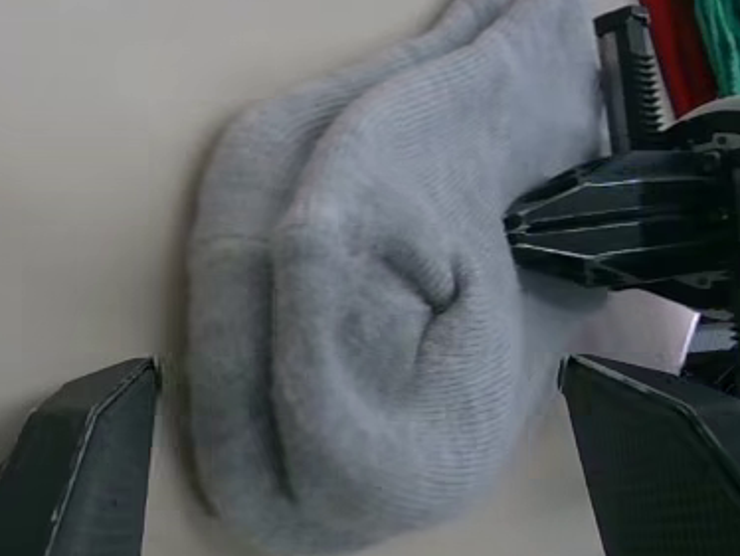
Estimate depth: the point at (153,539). approx. 9.2cm
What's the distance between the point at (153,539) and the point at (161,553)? approx. 0.2cm
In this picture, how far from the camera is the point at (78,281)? approx. 8.9cm
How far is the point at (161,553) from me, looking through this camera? approx. 9.2cm
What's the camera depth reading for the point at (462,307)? approx. 12.7cm
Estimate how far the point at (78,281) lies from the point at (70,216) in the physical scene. approx. 0.8cm
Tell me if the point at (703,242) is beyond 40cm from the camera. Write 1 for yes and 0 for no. 0
